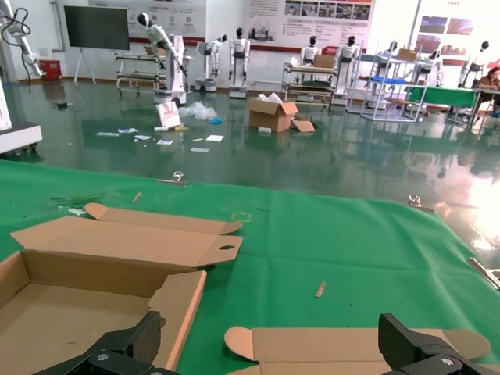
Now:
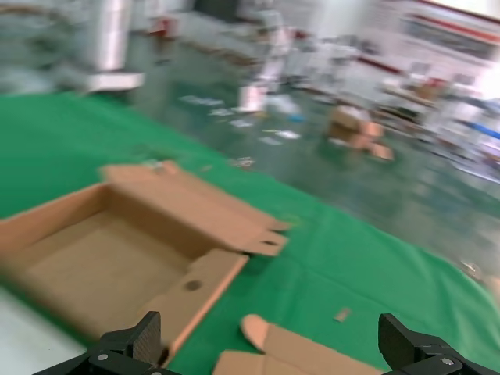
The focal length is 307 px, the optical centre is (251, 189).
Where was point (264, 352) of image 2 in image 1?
[257, 361]
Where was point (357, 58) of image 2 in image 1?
[252, 49]
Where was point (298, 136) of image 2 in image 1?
[224, 136]
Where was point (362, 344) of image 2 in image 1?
[348, 310]
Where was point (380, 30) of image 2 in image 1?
[264, 17]
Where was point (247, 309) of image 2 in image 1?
[226, 324]
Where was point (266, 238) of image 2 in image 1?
[220, 244]
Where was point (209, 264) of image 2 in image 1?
[168, 294]
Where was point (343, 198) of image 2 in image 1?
[286, 180]
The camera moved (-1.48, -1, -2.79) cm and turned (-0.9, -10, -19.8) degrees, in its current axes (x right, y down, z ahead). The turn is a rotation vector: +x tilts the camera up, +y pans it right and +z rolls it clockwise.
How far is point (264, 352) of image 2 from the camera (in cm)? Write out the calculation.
Same point in image 1: (257, 361)
Lens distortion: small
Without the rotation = (257, 361) rotated by (0.9, 10, 19.8) degrees = (252, 356)
Parallax in x = 252 - 264 = -12 px
Pixels from centre = 252 - 251 = 1 px
Depth = (focal length · move right - pixels from centre · move ahead) / parallax = (307 · (-1.48) - 1 · (-2.79)) / (-12) = (-454.36 - (-2.79)) / (-12) = -451.57 / (-12) = 37.6 cm
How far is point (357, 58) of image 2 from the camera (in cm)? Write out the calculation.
Same point in image 1: (252, 49)
Lens distortion: small
Without the rotation = (252, 49) rotated by (0.9, 10, 19.8) degrees = (356, 57)
Parallax in x = 356 - 357 = -1 px, too small to triangulate
Estimated depth ≈ 467.5 cm
